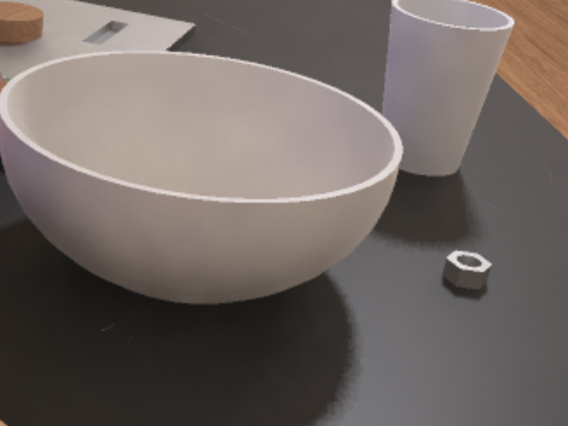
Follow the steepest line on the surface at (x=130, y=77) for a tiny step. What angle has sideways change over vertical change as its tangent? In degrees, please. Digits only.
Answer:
5
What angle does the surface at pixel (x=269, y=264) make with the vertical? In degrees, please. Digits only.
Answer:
20
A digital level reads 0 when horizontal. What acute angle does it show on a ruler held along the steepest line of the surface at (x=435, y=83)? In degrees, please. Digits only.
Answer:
83
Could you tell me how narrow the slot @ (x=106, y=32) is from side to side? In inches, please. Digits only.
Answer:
0.6
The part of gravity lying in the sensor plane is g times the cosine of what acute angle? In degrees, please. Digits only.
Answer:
25
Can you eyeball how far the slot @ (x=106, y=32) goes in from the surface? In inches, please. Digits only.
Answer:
0.3
